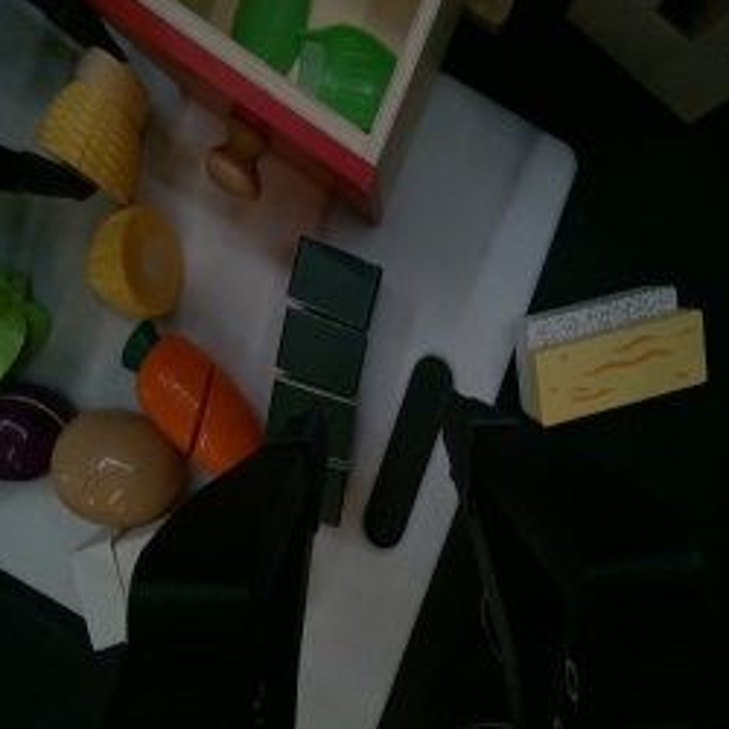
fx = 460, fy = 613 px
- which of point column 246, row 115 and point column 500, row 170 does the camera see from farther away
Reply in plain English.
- Point column 500, row 170, I'd say.
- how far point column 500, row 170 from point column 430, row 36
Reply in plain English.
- They're about 9.5 cm apart.
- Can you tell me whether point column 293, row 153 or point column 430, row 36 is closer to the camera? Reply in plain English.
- Should be point column 430, row 36.
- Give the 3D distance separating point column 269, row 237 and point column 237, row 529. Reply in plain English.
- It's about 17.0 cm.
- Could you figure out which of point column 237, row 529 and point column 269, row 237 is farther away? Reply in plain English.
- Point column 269, row 237 sits farther back.
